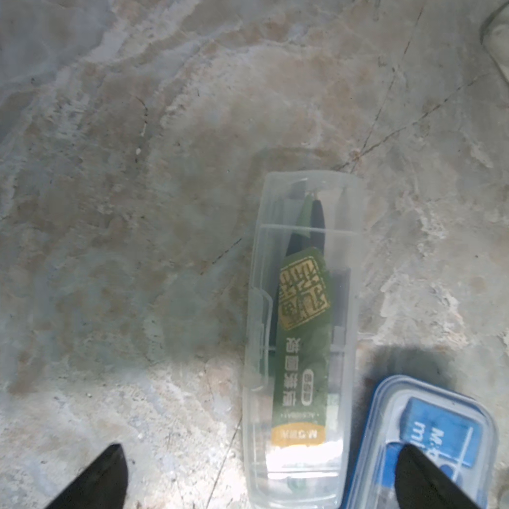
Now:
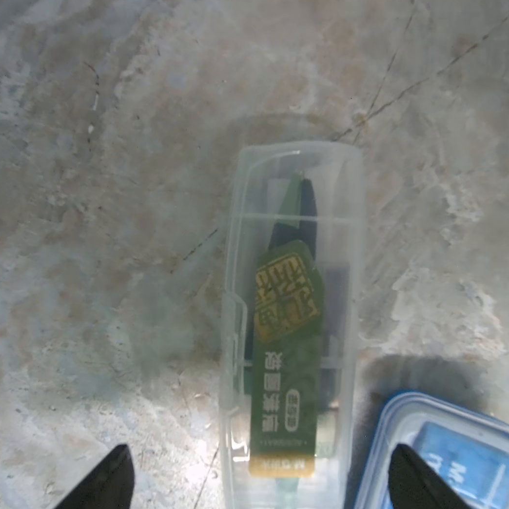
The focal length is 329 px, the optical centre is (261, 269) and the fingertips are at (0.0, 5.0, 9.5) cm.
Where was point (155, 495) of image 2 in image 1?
[179, 475]
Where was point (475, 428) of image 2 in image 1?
[448, 401]
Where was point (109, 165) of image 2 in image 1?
[153, 181]
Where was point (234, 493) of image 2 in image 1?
[256, 464]
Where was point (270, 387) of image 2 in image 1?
[290, 368]
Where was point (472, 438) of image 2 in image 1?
[446, 408]
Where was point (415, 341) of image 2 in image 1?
[399, 334]
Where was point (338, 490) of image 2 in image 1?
[342, 458]
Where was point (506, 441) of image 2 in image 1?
[472, 410]
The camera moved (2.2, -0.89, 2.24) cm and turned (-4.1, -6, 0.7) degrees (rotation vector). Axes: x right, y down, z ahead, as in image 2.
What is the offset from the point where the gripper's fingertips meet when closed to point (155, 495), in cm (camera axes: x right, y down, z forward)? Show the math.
In image 1: (179, 475)
Lens distortion: small
Corrected for the turn = (179, 475) rotated by (4.1, 6, -0.7) degrees = (220, 441)
Disparity in x = 220 − 155 = 65 px
Pixels from centre = 220 − 261 = -41 px
Depth = (focal length × move right − pixels from centre × move ahead) / disparity = (329 × 2.2 − (-41) × 2.24) / 65 = (723.8 − (-91.84)) / 65 = 815.64 / 65 = 12.5 cm
Right of the camera ≈ -4.0 cm
Down from the camera ≈ 8.0 cm
From the fingertips = (right, down, depth) − fingertips = (-4.0, 8.0, 12.5) − (0.0, 5.0, 9.5) = (-4.0, 3.0, 3.0) cm
Would the fingertips close on that exact spot? no
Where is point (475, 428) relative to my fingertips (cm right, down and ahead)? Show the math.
In image 1: (448, 401)
Lens distortion: small
Corrected for the turn = (448, 401) rotated by (4.1, 6, -0.7) degrees = (492, 380)
Disparity in y = 380 − 428 = -48 px
Pixels from centre = 380 − 269 = 111 px
Depth = (focal length × move down − pixels from centre × move ahead) / disparity = (329 × (-0.89) − 111 × 2.24) / (-48) = (-292.81 − 248.64) / (-48) = -541.45 / (-48) = 11.3 cm
Right of the camera ≈ 7.4 cm
Down from the camera ≈ 5.1 cm
From the fingertips = (right, down, depth) − fingertips = (7.4, 5.1, 11.3) − (0.0, 5.0, 9.5) = (7.4, 0.1, 1.8) cm
Would the fingertips close on that exact spot? no
